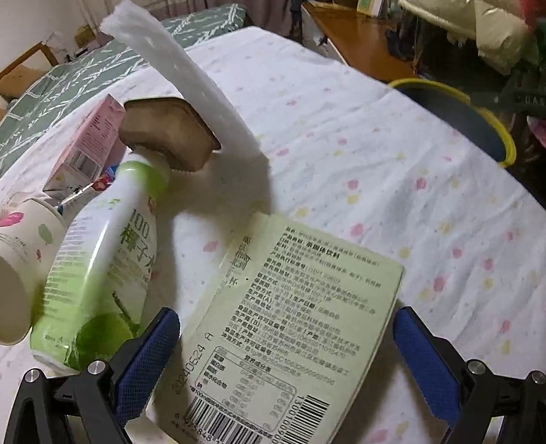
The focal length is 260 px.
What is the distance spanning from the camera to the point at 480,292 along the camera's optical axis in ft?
0.40

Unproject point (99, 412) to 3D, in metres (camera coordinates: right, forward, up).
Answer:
(-0.046, 0.044, -0.048)

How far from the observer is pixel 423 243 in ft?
0.48

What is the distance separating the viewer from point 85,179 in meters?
0.17

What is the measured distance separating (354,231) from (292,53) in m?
0.29

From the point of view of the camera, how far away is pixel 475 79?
406 millimetres

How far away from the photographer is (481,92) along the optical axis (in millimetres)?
194

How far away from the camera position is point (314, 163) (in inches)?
7.52

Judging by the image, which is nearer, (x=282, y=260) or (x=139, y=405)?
(x=139, y=405)

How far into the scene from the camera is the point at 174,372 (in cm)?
9.3

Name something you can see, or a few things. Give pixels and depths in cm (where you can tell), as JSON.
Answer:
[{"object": "white foam net", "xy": [183, 77]}, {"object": "green bottle", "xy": [101, 266], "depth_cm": 10.4}, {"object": "white dotted cloth", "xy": [414, 197], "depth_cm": 16.7}, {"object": "pink box", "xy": [88, 146], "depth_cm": 18.6}, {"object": "pale green drink carton", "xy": [286, 343], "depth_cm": 9.5}, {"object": "white cup", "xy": [7, 274]}]

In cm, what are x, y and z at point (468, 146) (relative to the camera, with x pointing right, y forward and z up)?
(18.8, 19.7, 7.8)

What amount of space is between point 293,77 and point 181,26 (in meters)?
1.60

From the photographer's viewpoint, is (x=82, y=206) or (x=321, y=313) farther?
(x=82, y=206)

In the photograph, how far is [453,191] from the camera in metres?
0.17

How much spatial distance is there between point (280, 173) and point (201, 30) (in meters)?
1.34

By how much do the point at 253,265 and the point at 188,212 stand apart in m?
0.08

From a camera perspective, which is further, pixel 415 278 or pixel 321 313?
pixel 415 278
